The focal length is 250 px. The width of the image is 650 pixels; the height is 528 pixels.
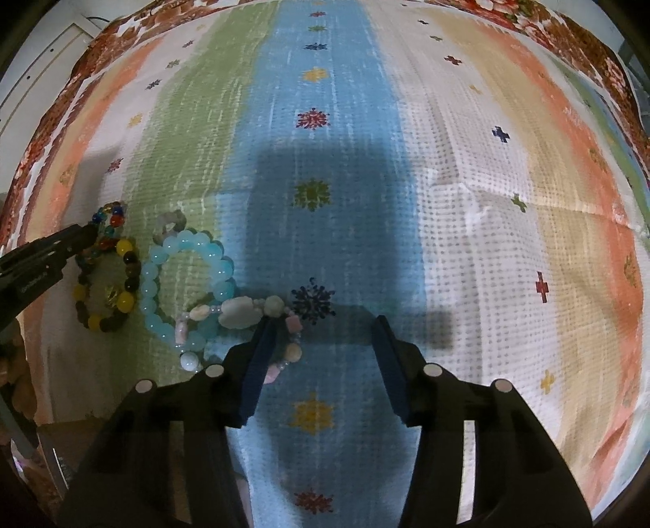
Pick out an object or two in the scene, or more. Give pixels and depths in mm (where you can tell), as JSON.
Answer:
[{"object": "free cloth", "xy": [488, 202], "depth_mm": 128}, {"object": "light blue bead bracelet", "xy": [187, 284]}, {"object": "pale stone bracelet", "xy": [243, 314]}]

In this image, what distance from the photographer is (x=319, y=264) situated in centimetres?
12.6

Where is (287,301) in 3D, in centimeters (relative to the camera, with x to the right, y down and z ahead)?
(-1.9, 1.9, 12.3)

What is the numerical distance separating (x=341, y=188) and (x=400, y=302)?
70mm

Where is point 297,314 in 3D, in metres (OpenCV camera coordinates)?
(-0.014, 0.026, 0.121)

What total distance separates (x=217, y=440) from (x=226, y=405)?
0.60 inches

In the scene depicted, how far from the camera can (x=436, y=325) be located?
11.4cm

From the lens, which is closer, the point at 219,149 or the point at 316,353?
the point at 316,353

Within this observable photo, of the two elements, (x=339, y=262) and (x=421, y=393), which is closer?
(x=421, y=393)

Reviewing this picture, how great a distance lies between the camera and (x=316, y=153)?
0.468ft

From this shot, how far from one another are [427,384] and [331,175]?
0.117m

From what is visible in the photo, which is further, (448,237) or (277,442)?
(448,237)

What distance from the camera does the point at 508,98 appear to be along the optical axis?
15.4cm

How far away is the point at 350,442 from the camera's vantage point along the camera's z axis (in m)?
0.101

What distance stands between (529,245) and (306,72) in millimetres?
215

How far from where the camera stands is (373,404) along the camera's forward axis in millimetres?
106

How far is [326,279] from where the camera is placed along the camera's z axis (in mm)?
124

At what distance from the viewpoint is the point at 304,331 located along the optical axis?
11.9cm
